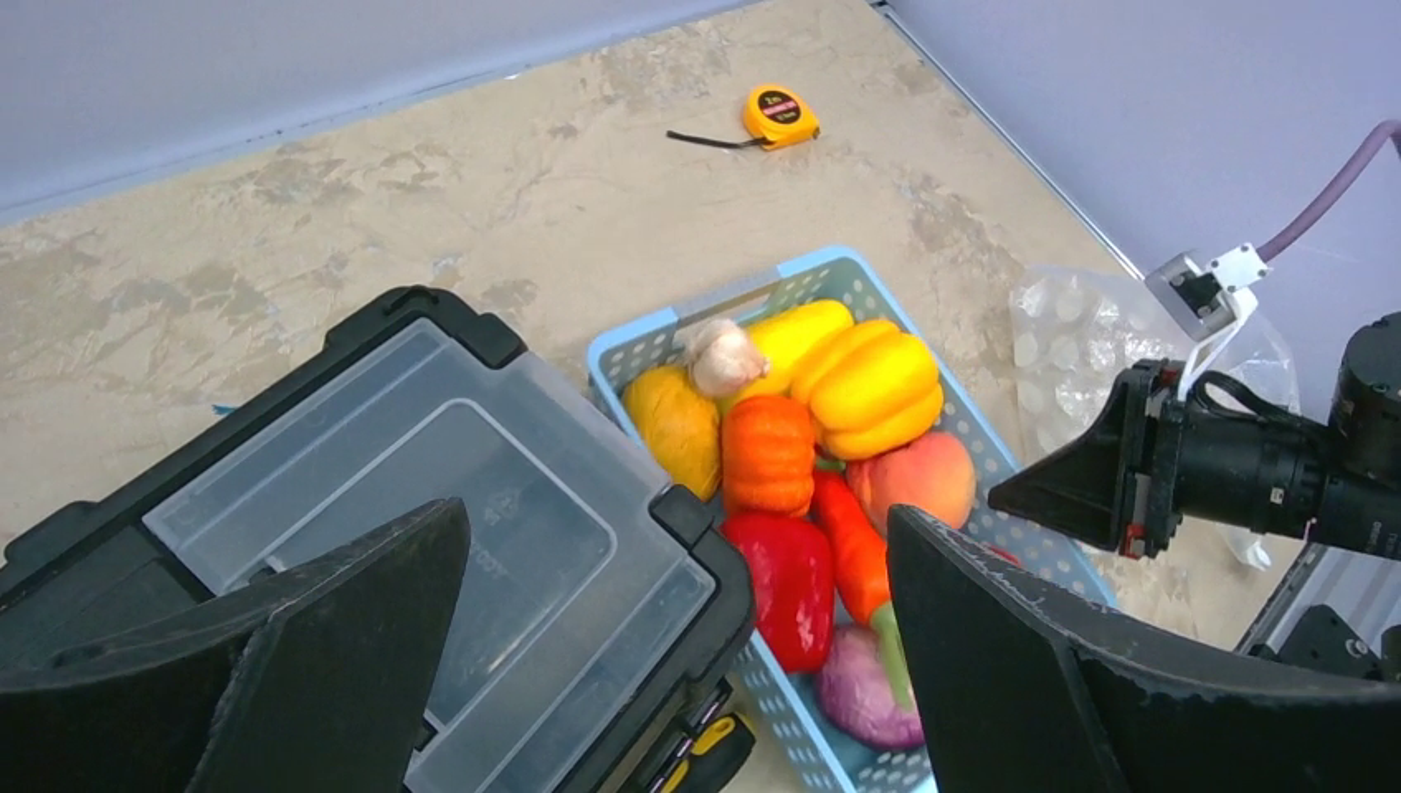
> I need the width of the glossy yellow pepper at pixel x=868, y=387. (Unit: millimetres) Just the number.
82
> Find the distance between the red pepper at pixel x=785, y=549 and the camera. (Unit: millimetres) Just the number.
400
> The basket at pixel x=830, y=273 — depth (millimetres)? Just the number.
488
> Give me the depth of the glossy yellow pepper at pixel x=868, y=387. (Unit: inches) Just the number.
16.7
